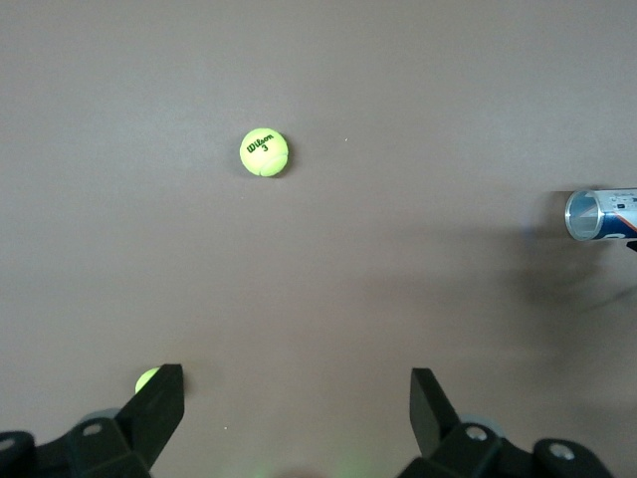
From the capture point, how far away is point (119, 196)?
0.604 metres

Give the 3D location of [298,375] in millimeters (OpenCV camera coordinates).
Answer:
(-40, 223, 648)

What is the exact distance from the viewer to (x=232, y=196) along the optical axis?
60.2cm

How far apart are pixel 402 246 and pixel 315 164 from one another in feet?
0.614

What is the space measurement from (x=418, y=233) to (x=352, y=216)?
0.107 meters

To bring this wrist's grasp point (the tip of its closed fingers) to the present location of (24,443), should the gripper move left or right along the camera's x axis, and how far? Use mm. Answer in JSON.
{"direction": "left", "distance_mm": 66}

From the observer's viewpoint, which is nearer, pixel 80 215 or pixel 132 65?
pixel 132 65

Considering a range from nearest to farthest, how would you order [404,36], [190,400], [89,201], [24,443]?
[24,443]
[404,36]
[89,201]
[190,400]

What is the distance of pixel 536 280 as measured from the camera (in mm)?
616

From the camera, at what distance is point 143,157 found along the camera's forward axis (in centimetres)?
59.3

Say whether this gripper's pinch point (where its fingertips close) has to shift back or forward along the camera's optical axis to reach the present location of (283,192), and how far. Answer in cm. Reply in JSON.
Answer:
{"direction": "forward", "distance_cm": 43.5}

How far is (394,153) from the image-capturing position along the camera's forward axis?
23.11 inches

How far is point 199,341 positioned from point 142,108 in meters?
0.379

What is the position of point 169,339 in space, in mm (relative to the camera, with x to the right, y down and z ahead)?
(-254, 160, 641)

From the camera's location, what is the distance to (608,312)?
2.044 feet

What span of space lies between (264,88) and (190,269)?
0.305 m

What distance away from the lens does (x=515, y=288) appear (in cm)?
61.9

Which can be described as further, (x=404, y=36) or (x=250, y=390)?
(x=250, y=390)

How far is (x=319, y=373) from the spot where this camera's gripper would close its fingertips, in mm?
508

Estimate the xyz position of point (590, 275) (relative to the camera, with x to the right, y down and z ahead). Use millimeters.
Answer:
(432, 51, 614)

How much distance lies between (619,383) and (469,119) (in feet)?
1.673

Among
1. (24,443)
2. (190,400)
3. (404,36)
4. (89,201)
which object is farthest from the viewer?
(190,400)

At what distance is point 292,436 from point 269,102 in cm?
55.6

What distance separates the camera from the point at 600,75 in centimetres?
56.5

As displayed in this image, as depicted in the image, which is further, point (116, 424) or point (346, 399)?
point (346, 399)

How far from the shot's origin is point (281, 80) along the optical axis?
572 millimetres

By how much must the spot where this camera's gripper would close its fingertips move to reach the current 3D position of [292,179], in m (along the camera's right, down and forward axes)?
(-0.035, -0.160, 0.432)
